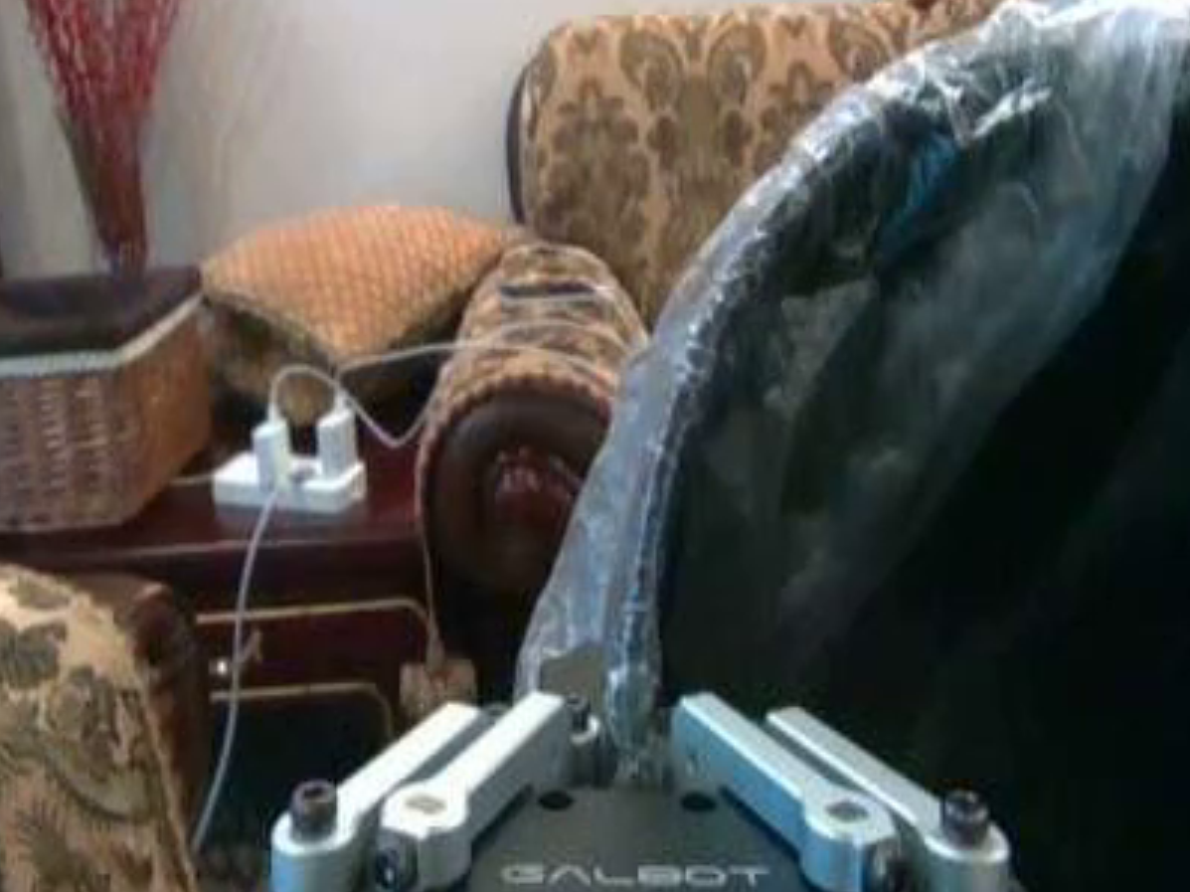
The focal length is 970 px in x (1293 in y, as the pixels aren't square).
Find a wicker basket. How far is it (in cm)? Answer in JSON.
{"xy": [16, 407], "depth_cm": 132.3}
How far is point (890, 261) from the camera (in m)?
0.255
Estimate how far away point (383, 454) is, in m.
1.454
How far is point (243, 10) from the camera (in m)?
1.996
